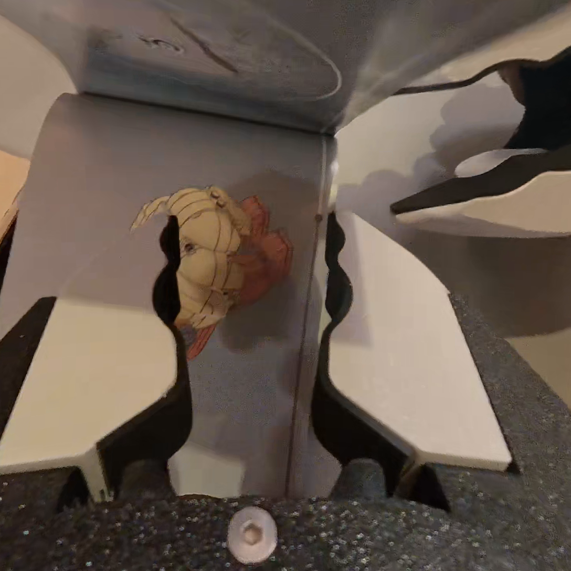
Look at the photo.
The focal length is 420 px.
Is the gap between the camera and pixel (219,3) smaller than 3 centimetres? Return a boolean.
False
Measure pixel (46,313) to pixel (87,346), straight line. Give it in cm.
Roughly 1.5 centimetres.
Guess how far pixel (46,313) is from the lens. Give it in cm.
Roughly 8.5 centimetres.
